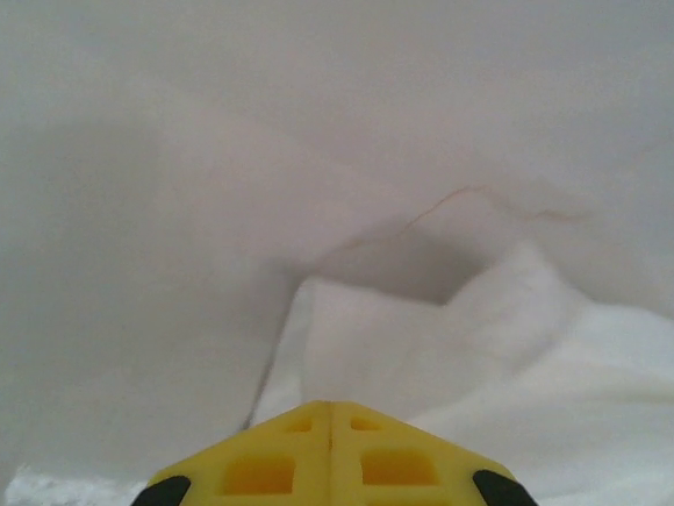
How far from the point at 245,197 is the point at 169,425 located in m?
0.07

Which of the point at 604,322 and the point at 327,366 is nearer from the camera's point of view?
the point at 327,366

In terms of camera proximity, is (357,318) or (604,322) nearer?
(357,318)

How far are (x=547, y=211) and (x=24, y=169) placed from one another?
7.25 inches

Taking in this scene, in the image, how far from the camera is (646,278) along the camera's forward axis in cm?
23.5

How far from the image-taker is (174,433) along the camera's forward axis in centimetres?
13.5

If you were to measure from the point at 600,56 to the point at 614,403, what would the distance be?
165 mm

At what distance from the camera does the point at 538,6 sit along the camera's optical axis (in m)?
0.17

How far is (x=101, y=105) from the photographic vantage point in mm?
112

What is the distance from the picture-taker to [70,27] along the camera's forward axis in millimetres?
106

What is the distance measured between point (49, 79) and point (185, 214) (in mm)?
45

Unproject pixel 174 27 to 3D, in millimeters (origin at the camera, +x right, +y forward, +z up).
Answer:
(-42, 117, 58)

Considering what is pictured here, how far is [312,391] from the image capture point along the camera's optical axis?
153 mm

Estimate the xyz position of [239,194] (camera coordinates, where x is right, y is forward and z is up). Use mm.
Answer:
(-28, 132, 17)

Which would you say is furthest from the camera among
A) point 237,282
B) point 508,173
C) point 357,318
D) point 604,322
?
point 604,322

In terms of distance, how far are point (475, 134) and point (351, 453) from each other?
0.13 m

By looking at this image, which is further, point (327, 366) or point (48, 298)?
point (327, 366)

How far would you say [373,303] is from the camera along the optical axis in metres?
0.16

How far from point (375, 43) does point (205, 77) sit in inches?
2.18

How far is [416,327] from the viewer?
16.9cm

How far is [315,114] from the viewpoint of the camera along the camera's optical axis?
138mm

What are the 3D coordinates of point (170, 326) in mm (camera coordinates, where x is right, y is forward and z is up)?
(-48, 129, -21)

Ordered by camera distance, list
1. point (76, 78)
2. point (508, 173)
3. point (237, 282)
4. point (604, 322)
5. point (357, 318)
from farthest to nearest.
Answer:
point (604, 322) → point (508, 173) → point (357, 318) → point (237, 282) → point (76, 78)
